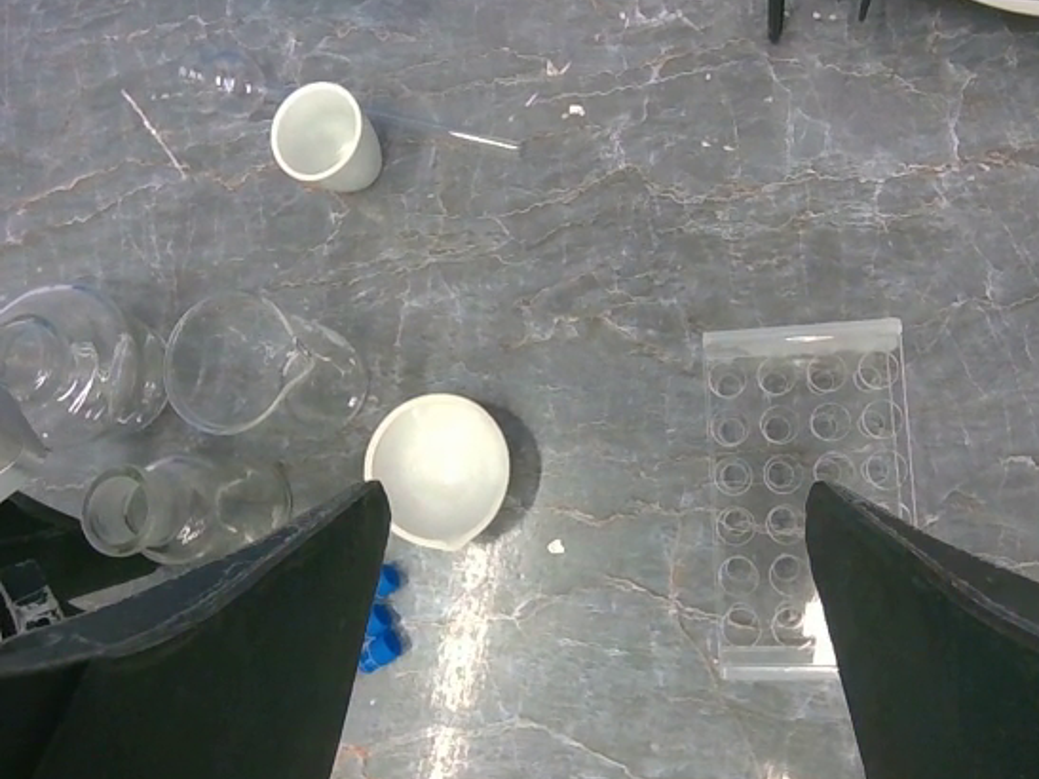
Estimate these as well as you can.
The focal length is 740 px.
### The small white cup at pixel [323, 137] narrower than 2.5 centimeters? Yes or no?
no

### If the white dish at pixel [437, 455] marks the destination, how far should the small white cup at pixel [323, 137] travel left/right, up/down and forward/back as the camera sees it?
5.8 centimeters right, 14.7 centimeters down, 1.9 centimeters back

